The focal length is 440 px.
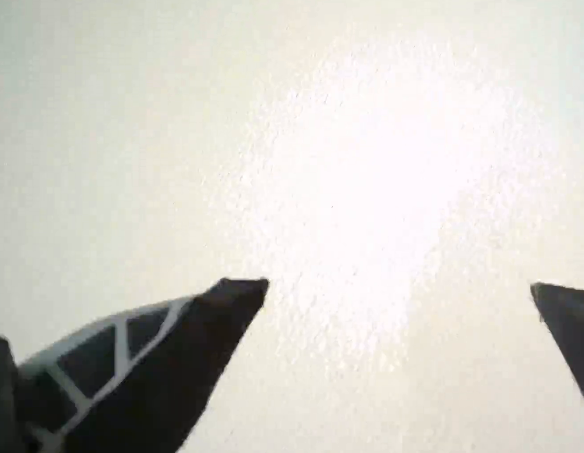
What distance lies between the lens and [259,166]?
1.410ft

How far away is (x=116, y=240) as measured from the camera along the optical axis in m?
0.416

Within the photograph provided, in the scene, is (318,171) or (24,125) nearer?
(318,171)

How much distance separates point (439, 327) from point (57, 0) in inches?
26.30

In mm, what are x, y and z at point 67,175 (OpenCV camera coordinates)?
(-228, -48, 458)

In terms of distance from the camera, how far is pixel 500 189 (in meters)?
0.380

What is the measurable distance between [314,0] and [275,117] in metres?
0.204

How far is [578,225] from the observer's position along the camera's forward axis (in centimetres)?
35.1

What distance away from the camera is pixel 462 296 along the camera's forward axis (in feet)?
1.125

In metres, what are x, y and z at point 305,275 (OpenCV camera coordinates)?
(0.009, 0.042, 0.375)

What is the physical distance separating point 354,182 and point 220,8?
319 mm

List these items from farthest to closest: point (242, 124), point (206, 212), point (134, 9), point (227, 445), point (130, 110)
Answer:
point (134, 9) > point (130, 110) > point (242, 124) > point (206, 212) > point (227, 445)

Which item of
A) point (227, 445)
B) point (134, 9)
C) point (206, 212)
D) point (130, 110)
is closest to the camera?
point (227, 445)

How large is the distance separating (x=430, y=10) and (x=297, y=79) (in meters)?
0.208

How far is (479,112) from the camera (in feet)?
1.388

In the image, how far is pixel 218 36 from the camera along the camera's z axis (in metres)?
0.524

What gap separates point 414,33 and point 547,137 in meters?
0.210

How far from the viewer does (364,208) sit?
15.47 inches

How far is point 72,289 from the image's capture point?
1.315 ft

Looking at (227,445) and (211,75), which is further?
(211,75)

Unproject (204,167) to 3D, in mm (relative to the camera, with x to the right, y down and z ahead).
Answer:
(-87, -56, 439)

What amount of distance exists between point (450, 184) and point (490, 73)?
16.4 centimetres

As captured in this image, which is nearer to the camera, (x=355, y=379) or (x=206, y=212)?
(x=355, y=379)
